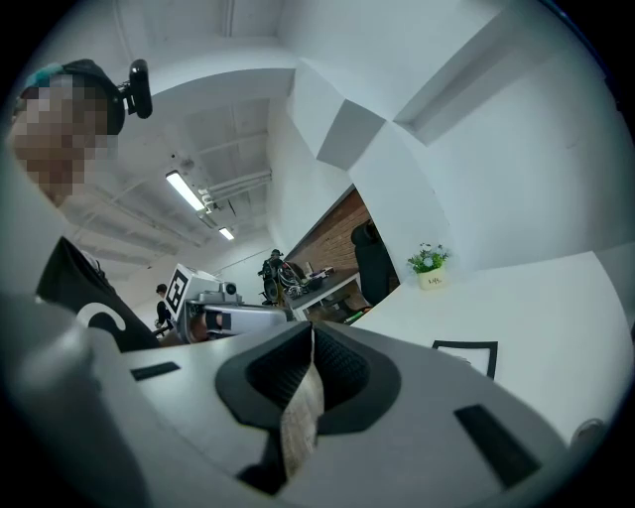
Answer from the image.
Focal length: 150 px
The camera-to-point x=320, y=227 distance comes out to 198.6 cm.
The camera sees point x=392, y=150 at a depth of 55.6 cm.
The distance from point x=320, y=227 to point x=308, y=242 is 72.9 cm.
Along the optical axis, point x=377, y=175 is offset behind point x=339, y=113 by 16.5 cm.
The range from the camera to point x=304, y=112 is 70.3 cm.
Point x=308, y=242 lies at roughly 266.0 cm from the camera.
